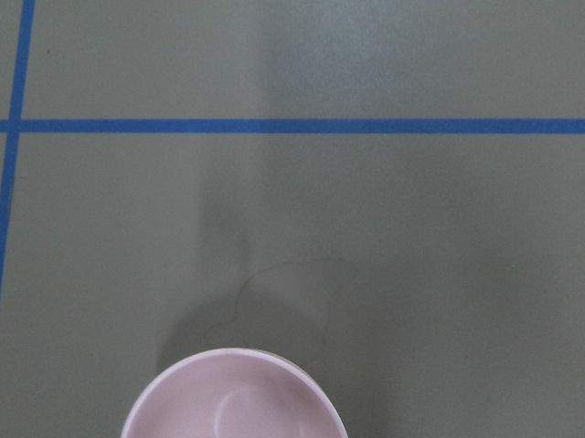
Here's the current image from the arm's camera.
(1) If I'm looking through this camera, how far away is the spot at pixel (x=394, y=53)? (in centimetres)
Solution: That's 29.5 cm.
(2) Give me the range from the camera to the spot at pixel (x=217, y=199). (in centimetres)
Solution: The depth is 29.8 cm.
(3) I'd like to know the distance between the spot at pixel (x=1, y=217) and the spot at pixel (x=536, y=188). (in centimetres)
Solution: roughly 37.6 cm
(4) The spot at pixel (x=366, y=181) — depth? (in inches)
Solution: Depth: 11.3 in.
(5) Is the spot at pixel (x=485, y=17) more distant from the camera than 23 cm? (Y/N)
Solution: Y
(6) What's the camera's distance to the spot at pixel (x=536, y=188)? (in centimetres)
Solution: Close to 27.6 cm.
